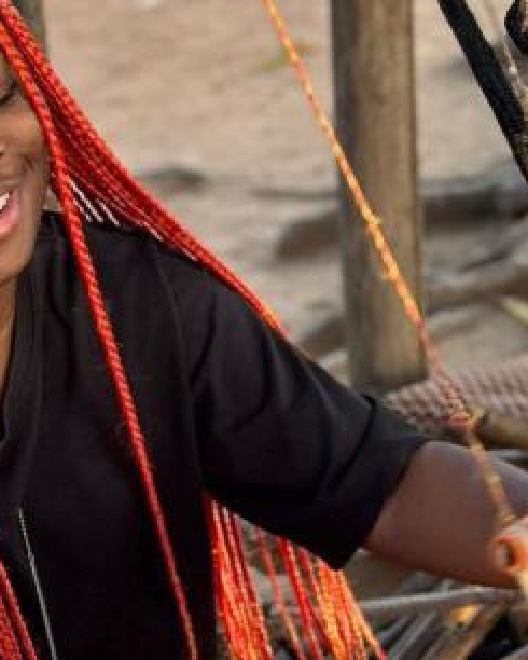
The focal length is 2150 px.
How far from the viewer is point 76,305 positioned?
2.48 meters

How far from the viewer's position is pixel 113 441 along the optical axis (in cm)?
247

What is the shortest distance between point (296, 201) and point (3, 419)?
18.1 feet

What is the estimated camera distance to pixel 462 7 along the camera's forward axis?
7.51ft

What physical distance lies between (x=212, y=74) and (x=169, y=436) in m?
7.28

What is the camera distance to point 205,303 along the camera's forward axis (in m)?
2.53

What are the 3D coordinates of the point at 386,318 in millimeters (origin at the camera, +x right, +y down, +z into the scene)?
(262, -25, 4615)

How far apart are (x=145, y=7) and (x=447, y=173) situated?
3.44m

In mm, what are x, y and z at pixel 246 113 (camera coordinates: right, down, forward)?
(-73, -898, 9034)

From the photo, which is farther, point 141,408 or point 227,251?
point 227,251

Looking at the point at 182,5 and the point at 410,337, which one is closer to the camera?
the point at 410,337

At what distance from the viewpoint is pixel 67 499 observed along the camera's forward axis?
2422 mm

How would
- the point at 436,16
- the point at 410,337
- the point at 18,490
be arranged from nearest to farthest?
the point at 18,490, the point at 410,337, the point at 436,16

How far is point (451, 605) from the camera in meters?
3.27

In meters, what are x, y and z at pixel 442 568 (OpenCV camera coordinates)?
(0.21, 0.28, 2.49)

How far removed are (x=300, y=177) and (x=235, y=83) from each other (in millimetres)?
1541

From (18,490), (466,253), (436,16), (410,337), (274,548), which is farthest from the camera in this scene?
(436,16)

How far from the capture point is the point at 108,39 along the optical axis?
10.4 m

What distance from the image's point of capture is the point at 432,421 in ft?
12.7

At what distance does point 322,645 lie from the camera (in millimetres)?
3066

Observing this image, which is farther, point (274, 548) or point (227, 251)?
point (227, 251)

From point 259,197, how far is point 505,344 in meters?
2.10

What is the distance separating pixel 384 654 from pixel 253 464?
0.74 meters
